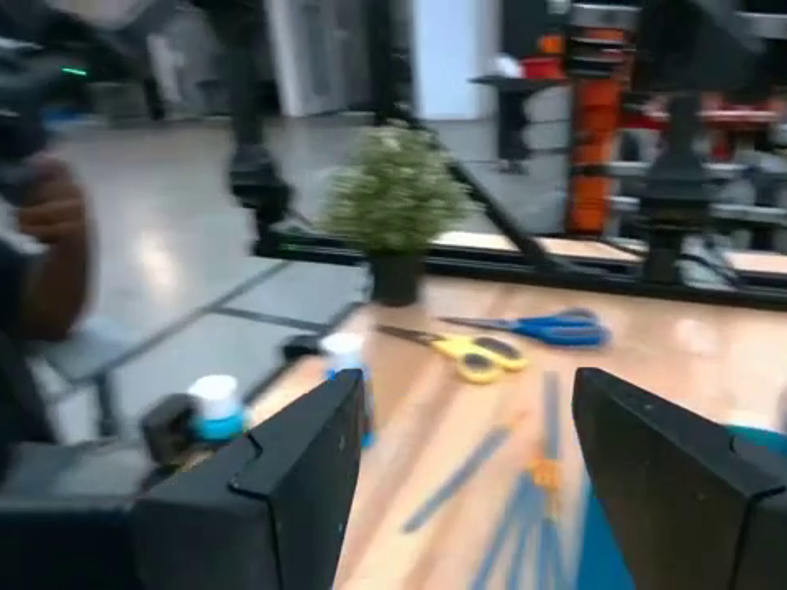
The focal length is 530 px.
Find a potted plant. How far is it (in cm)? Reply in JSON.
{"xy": [400, 202], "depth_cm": 59.3}
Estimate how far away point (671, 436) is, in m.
0.072
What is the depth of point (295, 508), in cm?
6.5
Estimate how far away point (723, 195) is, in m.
2.027
